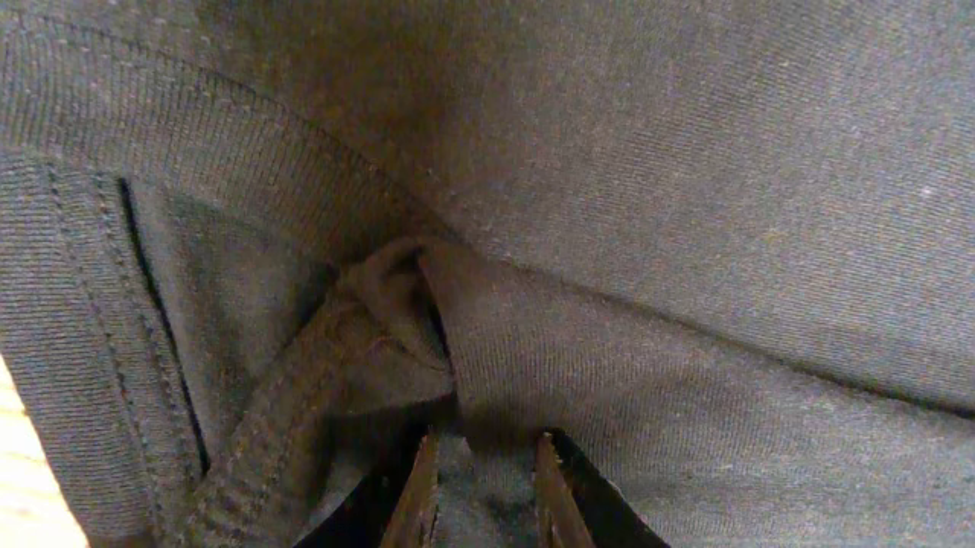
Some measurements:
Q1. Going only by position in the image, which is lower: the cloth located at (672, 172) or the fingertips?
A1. the fingertips

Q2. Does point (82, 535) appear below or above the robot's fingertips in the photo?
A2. below

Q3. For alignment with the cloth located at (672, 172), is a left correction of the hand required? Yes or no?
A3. no

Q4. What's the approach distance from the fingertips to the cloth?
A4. approximately 1.2 centimetres

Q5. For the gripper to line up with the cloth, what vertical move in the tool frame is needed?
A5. 5.1 centimetres up

